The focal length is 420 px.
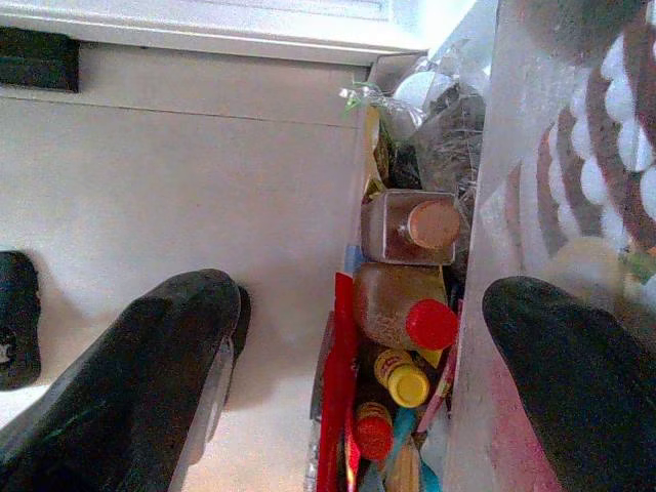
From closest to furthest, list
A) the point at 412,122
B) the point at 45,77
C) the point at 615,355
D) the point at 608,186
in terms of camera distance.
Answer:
the point at 615,355, the point at 608,186, the point at 412,122, the point at 45,77

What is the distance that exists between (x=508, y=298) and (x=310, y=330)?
0.589 meters

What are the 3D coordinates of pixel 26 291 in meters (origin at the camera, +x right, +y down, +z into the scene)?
(-0.435, 0.070, 0.594)

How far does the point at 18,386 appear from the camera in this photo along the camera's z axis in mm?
595

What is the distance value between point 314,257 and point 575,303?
58.3cm

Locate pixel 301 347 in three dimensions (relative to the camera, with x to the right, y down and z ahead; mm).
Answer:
(-43, 167, 663)

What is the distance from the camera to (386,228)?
1.192ft

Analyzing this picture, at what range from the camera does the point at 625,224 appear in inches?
3.56

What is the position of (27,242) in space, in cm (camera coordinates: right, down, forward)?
(-44.8, -0.1, 61.4)

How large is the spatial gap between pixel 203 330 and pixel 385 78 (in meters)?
0.563

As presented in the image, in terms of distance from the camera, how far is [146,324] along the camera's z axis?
0.068 meters

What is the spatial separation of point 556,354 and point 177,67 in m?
0.669

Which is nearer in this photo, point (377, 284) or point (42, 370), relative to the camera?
point (377, 284)

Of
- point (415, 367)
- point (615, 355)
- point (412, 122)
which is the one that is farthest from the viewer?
point (412, 122)

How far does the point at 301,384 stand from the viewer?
66.5cm

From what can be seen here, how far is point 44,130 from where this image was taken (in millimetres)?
609

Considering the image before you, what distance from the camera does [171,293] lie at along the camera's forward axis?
0.078 metres

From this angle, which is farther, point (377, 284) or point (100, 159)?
point (100, 159)

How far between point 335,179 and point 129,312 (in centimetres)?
59.2

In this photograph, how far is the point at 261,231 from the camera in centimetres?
64.6

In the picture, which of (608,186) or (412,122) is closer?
(608,186)

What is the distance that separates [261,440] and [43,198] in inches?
19.60

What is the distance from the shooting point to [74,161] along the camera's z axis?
24.20 inches
